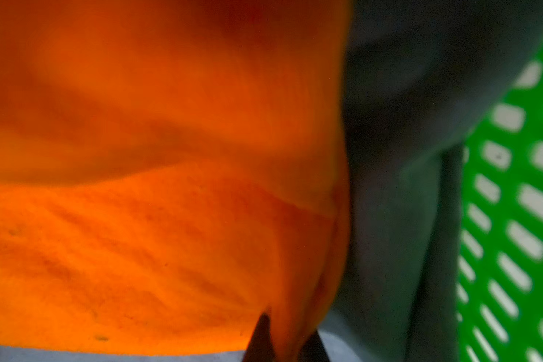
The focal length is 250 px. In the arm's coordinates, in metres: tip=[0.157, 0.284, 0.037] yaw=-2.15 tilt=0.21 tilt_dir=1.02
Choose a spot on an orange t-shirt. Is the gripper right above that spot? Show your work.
Orange t-shirt: pixel (94, 208)
Where the gripper would land: (284, 327)
Gap right in the image ≈ -0.066 m
Gap up in the image ≈ 0.043 m
Image right, in the arm's axes = (cos(yaw), sin(yaw)) = (cos(-2.15), sin(-2.15)) = (-0.547, -0.837)
Image up, in the arm's axes = (-sin(yaw), cos(yaw)) = (0.837, -0.547)
Move = gap right × image right + gap up × image up = -0.066 × (-0.547, -0.837) + 0.043 × (0.837, -0.547) = (0.072, 0.032) m
Target = tip + move = (0.157, 0.284) + (0.072, 0.032) = (0.229, 0.316) m
Distance to move = √(0.072² + 0.032²) = 0.079 m
Lined up (within 0.02 m)? 0.079 ≥ 0.02, so no
